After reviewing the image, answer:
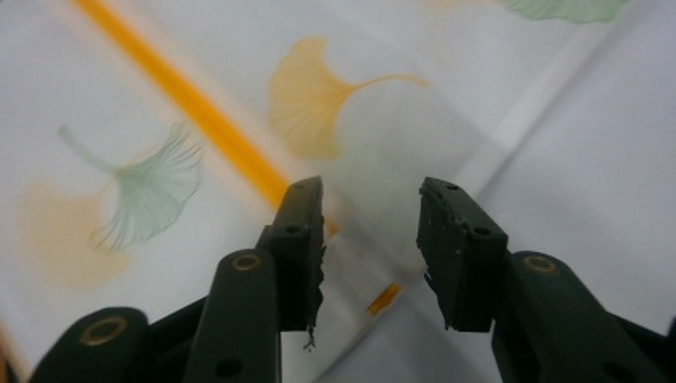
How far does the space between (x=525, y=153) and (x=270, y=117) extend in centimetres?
11.1

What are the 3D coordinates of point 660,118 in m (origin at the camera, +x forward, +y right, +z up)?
(0.148, 0.139, 0.031)

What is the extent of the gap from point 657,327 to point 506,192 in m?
0.069

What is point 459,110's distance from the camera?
0.152m

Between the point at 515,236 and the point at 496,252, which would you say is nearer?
the point at 496,252

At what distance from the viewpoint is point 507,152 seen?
14.6cm

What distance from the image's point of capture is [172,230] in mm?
141

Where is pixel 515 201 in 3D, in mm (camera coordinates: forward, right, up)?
(140, 72, -4)

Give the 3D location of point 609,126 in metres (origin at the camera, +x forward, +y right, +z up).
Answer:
(0.148, 0.117, 0.028)

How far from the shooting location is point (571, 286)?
6.2cm

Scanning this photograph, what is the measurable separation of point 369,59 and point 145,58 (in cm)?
10.7

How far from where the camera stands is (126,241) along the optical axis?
0.140 metres

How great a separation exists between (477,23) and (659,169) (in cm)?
9.9

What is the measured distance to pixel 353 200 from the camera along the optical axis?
0.142 m

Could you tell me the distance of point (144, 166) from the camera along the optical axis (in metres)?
0.149

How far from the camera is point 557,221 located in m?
0.137

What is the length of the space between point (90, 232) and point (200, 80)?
8.1 centimetres

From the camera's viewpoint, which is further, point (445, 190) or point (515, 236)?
point (515, 236)

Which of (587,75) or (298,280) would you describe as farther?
(587,75)

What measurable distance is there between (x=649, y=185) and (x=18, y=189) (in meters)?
0.265

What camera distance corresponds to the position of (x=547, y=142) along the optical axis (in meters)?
0.147
